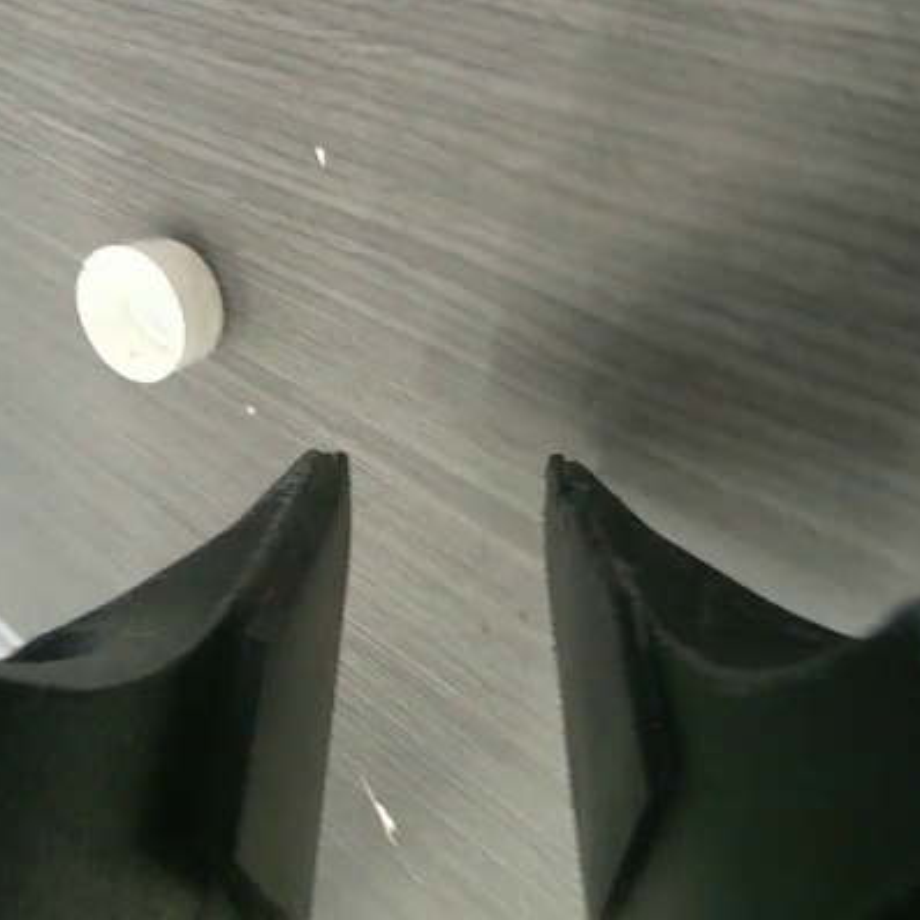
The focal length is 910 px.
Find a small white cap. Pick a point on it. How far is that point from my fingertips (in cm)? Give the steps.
Where the fingertips would meet: pixel (445, 480), depth ~ 14.9 cm
Small white cap: pixel (151, 311), depth ~ 20.1 cm
Forward = object depth - fingertip depth = 20.1 - 14.9 = 5.2 cm
Right of the fingertips ~ -6.6 cm
Down from the fingertips ~ -3.1 cm
Distance = sqrt(forward**2 + right**2 + down**2) = sqrt(5.2**2 + (-6.6)**2 + (-3.1)**2) = 9.0 cm
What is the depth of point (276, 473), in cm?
22.0
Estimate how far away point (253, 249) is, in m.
0.19
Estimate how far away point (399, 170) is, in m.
0.16
